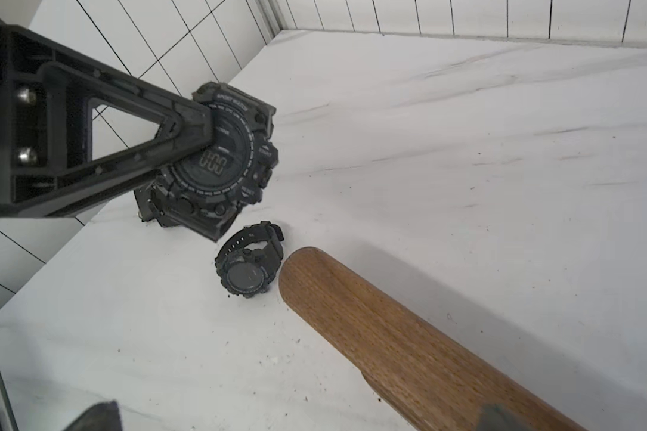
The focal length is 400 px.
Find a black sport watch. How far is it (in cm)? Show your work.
Position in the image: (248, 266)
Opposite edges: (230, 291), (272, 223)
Size in pixels = sqrt((272 - 230)^2 + (291 - 223)^2) = 80 px
True size ≈ 8.2 cm
Distance from the camera = focal length * true size / size in pixels = 400 * 8.2 / 80 = 41.0 cm
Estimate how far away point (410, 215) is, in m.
0.413
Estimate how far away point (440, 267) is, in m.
0.364
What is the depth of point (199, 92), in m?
0.185
